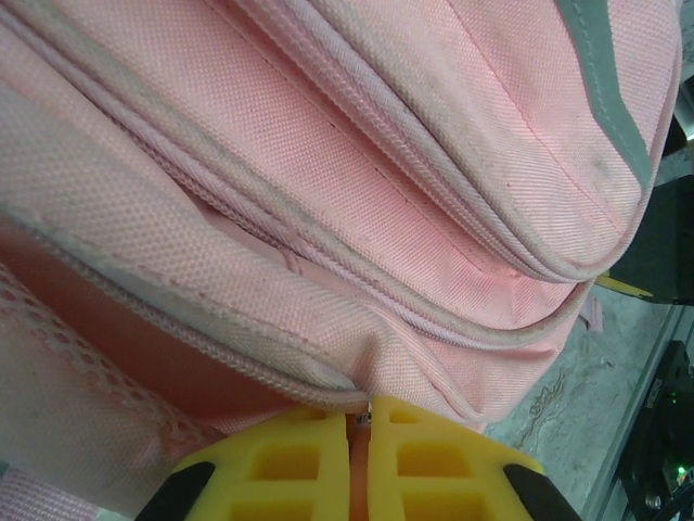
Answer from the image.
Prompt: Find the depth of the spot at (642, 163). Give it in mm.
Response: About 146 millimetres from the camera.

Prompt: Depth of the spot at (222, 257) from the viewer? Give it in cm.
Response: Estimated at 7.4 centimetres.

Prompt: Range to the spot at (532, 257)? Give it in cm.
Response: About 12.0 centimetres from the camera.

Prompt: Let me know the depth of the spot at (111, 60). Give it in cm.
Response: Its depth is about 7.4 centimetres.

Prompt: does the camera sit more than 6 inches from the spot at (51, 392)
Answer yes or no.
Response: no

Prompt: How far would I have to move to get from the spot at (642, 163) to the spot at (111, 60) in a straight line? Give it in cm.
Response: Somewhere around 16.1 centimetres.

